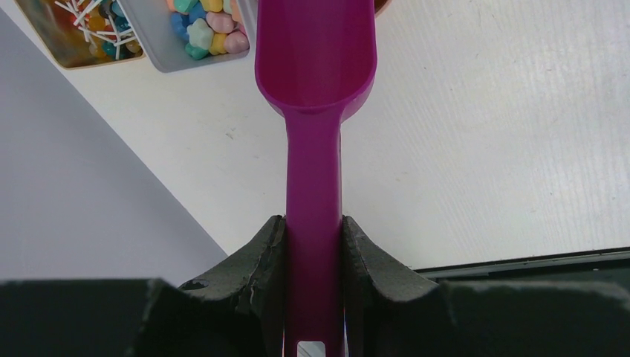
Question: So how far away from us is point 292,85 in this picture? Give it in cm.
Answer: ~14.7 centimeters

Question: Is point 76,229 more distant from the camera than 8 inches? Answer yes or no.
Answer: Yes

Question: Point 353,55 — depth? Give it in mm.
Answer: ~147 millimeters

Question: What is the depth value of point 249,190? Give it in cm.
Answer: ~41.1 centimeters

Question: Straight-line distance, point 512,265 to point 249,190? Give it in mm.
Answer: ~324 millimeters

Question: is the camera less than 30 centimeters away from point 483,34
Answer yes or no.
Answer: Yes

